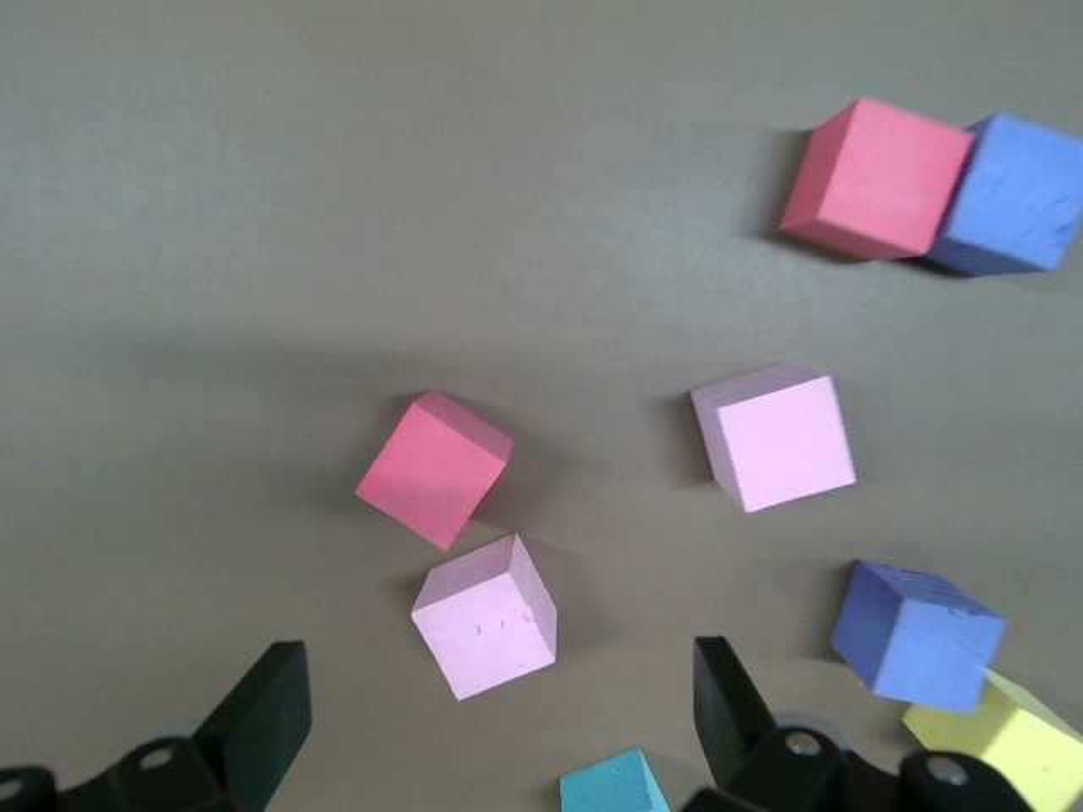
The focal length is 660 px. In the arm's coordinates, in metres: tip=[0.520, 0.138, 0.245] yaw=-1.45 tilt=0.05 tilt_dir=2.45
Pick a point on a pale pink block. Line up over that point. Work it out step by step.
Pale pink block: pixel (483, 613)
Where the gripper would land: (540, 444)
Error right in the picture ~ -0.030 m
Error up in the picture ~ -0.081 m
Picture right, in the arm's axes = (cos(yaw), sin(yaw)) = (cos(-1.45), sin(-1.45)) = (0.121, -0.993)
Picture up, in the arm's axes = (-sin(yaw), cos(yaw)) = (0.993, 0.121)
Move = error right * picture right + error up * picture up = -0.030 * (0.121, -0.993) + (-0.081) * (0.993, 0.121) = (-0.084, 0.020) m
Target = tip + move = (0.520, 0.138) + (-0.084, 0.020) = (0.436, 0.158) m
Distance to move = sqrt((-0.084)**2 + 0.020**2) = 0.086 m
Lined up before the move (within 0.02 m)? 0.086 >= 0.02, so no
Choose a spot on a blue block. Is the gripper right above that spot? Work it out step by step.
Blue block: pixel (919, 641)
Where the gripper would land: (540, 444)
Error right in the picture ~ 0.210 m
Error up in the picture ~ -0.099 m
Picture right, in the arm's axes = (cos(yaw), sin(yaw)) = (cos(-1.45), sin(-1.45)) = (0.121, -0.993)
Picture up, in the arm's axes = (-sin(yaw), cos(yaw)) = (0.993, 0.121)
Move = error right * picture right + error up * picture up = 0.210 * (0.121, -0.993) + (-0.099) * (0.993, 0.121) = (-0.073, -0.221) m
Target = tip + move = (0.520, 0.138) + (-0.073, -0.221) = (0.447, -0.083) m
Distance to move = sqrt((-0.073)**2 + (-0.221)**2) = 0.233 m
Lined up (within 0.02 m)? 0.233 >= 0.02, so no
